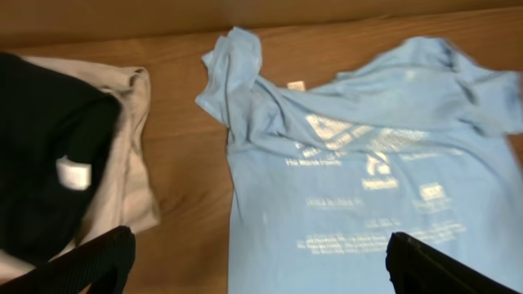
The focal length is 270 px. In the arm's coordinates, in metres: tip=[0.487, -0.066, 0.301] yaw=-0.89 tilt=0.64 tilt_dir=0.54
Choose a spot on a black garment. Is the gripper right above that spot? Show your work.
Black garment: at (59, 115)
Going straight down, the gripper lands at: (240, 206)
Offset right in the image ≈ -0.208 m
Offset up in the image ≈ 0.103 m
Image right, in the arm's axes = (cos(yaw), sin(yaw)) = (cos(-0.89), sin(-0.89)) = (0.629, -0.777)
Image up, in the arm's axes = (-sin(yaw), cos(yaw)) = (0.777, 0.629)
Move = offset right × image right + offset up × image up = -0.208 × (0.629, -0.777) + 0.103 × (0.777, 0.629) = (-0.051, 0.226) m
New position = tip + move = (0.487, -0.066) + (-0.051, 0.226) = (0.436, 0.160) m
Length of the move = √((-0.051)² + 0.226²) = 0.232 m
Lined up (within 0.02 m)? 0.232 ≥ 0.02, so no
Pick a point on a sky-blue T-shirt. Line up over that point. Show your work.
Sky-blue T-shirt: at (369, 156)
Going straight down, the gripper lands at: (240, 206)
Offset right in the image ≈ 0.204 m
Offset up in the image ≈ 0.078 m
Image right, in the arm's axes = (cos(yaw), sin(yaw)) = (cos(-0.89), sin(-0.89)) = (0.629, -0.777)
Image up, in the arm's axes = (-sin(yaw), cos(yaw)) = (0.777, 0.629)
Move = offset right × image right + offset up × image up = 0.204 × (0.629, -0.777) + 0.078 × (0.777, 0.629) = (0.189, -0.109) m
New position = tip + move = (0.487, -0.066) + (0.189, -0.109) = (0.676, -0.175) m
Length of the move = √(0.189² + (-0.109)²) = 0.218 m
Already lined up (within 0.02 m)? 0.218 ≥ 0.02, so no
